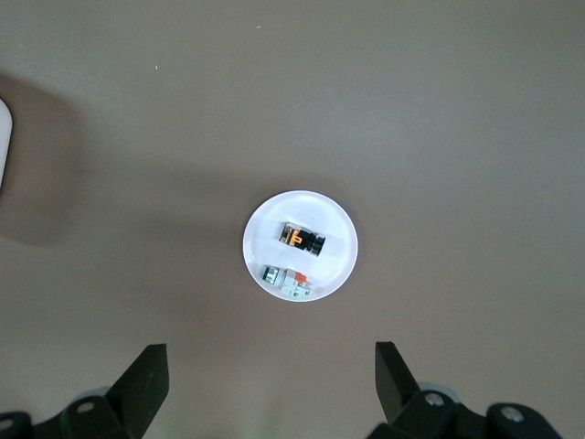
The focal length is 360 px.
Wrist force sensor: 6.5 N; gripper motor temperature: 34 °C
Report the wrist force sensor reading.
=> The wrist force sensor reads 6.5 N.
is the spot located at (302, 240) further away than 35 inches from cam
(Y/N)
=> N.
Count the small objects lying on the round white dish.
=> There are two small objects on the dish.
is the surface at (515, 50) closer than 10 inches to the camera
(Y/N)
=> N.
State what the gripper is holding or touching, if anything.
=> The gripper isn't holding or touching anything.
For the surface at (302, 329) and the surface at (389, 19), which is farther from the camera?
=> I think the surface at (302, 329).
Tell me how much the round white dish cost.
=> I can't tell what the dish cost from a photo.
